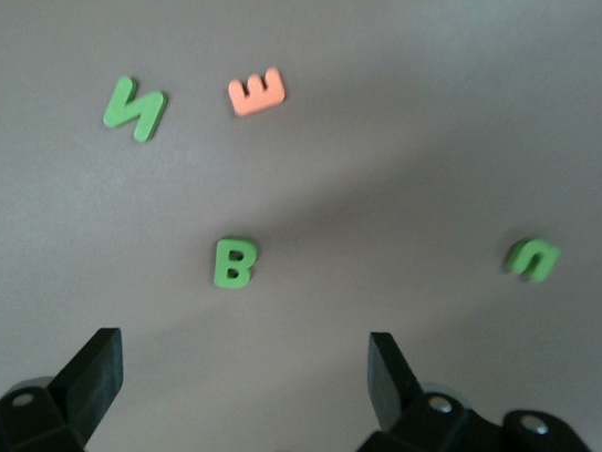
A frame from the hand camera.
How much more must the gripper move forward for its fingers to be level with the small green foam letter at pixel (x=147, y=108)?
Options: 21.7 centimeters | 10.5 centimeters | 31.3 centimeters | 15.1 centimeters
Answer:
10.5 centimeters
Give me the side offset to the small green foam letter at pixel (x=147, y=108), measured from the fingertips.
Options: 6.5 centimeters to the right | 6.5 centimeters to the left
Answer:
6.5 centimeters to the left
Where does the small green foam letter at pixel (x=147, y=108) lie vertically with respect to the gripper's line of approach, according to the wrist camera?
Options: 10.4 centimeters down | 10.4 centimeters up
Answer:
10.4 centimeters up
